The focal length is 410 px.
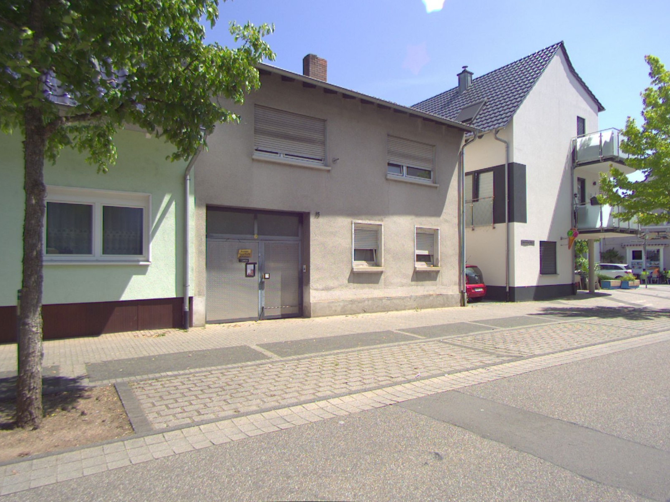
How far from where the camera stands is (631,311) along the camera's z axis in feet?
42.8

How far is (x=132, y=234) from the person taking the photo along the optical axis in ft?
28.6

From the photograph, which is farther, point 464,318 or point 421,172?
point 421,172

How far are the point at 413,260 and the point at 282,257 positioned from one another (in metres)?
4.88

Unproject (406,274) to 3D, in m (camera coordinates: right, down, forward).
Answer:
(2.27, 0.73, 13.35)

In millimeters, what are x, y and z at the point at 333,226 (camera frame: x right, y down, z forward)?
(-45, -649, 11629)

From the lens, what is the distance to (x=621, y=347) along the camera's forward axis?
770 cm

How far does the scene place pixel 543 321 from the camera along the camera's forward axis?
10618 mm

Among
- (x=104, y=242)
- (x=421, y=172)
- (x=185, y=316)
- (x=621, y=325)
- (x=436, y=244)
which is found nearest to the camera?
(x=104, y=242)

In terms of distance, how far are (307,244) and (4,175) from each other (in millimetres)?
6672

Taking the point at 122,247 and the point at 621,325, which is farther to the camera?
the point at 621,325

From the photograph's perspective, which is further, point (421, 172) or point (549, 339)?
point (421, 172)

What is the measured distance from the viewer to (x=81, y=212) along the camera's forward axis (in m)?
8.02

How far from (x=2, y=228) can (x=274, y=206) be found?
5619 mm

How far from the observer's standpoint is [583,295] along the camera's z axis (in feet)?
59.5

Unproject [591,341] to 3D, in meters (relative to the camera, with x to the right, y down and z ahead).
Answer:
(4.97, 1.69, 8.29)

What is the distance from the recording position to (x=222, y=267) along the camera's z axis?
9.97 meters

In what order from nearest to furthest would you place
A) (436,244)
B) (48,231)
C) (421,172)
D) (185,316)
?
(48,231), (185,316), (436,244), (421,172)

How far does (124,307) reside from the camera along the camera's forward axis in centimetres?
830

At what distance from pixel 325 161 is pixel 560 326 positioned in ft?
23.4

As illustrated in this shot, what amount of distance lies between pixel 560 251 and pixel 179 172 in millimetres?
16999

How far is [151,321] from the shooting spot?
8.61 m

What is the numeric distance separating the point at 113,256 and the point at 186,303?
179 centimetres
